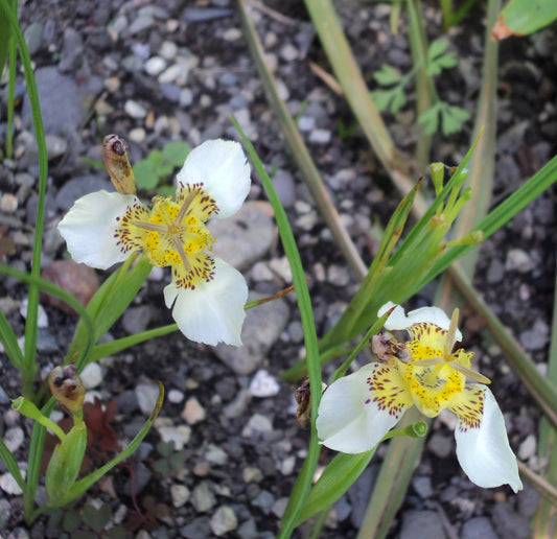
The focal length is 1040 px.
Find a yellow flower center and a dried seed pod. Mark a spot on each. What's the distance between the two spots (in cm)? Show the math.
Yellow flower center: pixel (173, 234), depth ≈ 25.5 cm
Dried seed pod: pixel (118, 164), depth ≈ 25.4 cm
Gap across the image ≈ 2.2 cm
Depth gap = 25.5 − 25.4 = 0.1 cm
Distance = √(gap across the image² + depth gap²) = √(2.2² + 0.1²) = 2.2 cm
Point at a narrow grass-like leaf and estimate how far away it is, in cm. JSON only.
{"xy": [307, 337], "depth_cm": 24.8}
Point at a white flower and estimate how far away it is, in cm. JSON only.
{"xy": [420, 389], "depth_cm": 24.9}
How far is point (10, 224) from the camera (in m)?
0.32
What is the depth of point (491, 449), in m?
0.24
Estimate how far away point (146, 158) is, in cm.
35.3
